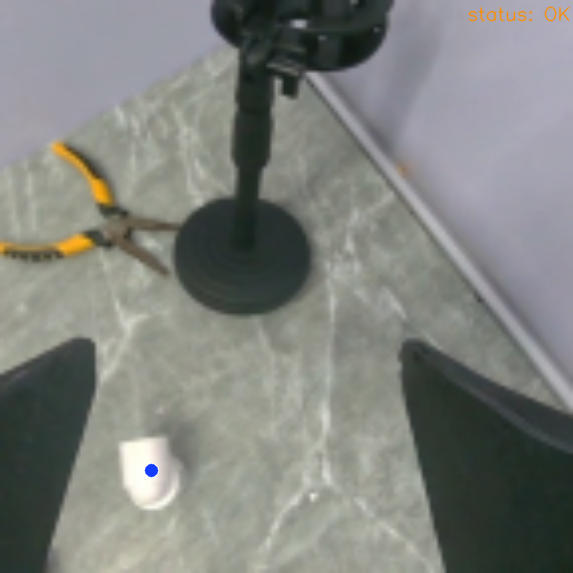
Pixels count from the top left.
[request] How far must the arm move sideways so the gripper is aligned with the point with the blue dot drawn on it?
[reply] 7.1cm to the left
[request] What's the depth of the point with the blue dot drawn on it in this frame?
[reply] 34.6cm
